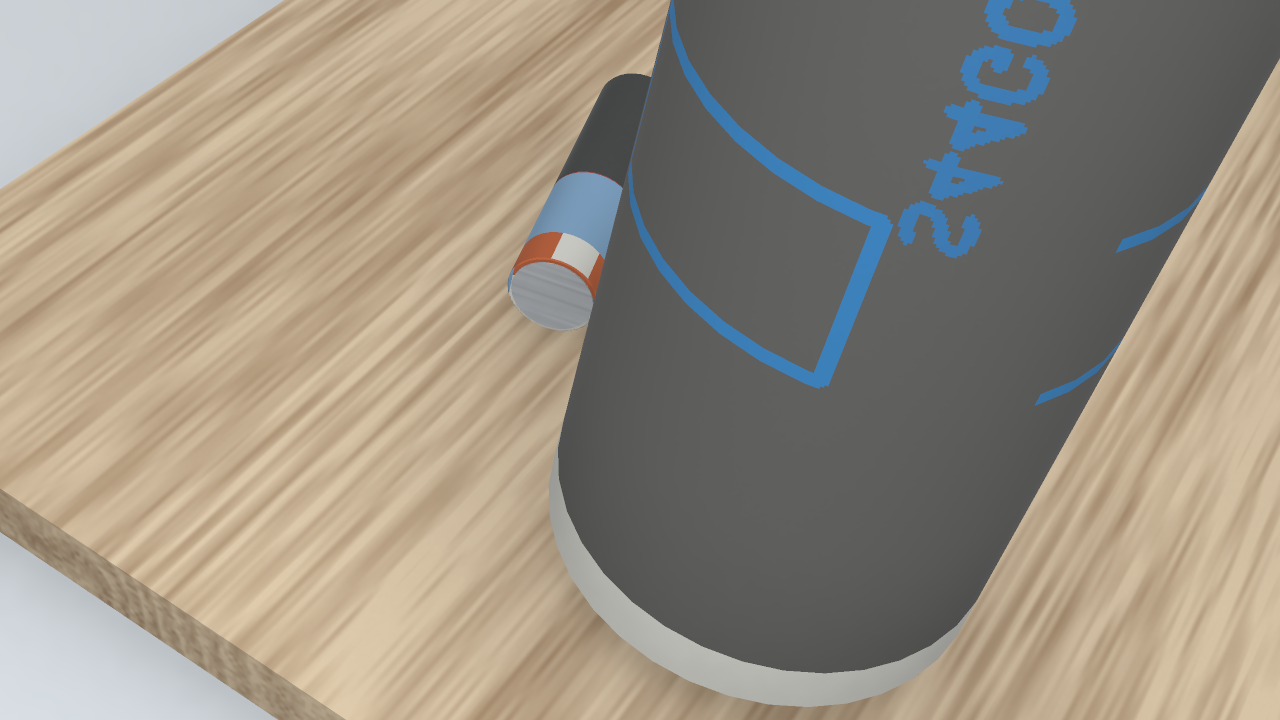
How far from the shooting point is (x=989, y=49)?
16.2 cm

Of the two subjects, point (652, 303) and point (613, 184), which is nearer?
point (652, 303)

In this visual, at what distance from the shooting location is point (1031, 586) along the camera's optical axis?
26.6cm

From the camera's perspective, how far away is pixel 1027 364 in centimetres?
19.3

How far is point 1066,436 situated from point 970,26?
72mm

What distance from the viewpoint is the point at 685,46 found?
18.9 cm

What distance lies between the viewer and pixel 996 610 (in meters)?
0.262

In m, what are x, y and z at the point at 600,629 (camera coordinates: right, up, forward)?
(-0.005, -0.036, 0.246)

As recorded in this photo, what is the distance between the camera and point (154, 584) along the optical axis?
237 mm

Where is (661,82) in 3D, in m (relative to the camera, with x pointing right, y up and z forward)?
(0.002, 0.030, 0.197)

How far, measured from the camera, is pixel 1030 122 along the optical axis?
167mm

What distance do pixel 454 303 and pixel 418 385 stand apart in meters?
0.018

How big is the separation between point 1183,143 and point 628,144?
13.2 centimetres

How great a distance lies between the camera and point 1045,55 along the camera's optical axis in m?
0.162

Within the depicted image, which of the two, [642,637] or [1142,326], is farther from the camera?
[1142,326]

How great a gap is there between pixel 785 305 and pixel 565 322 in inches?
3.69

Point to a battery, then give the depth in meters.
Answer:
(580,213), 0.280 meters
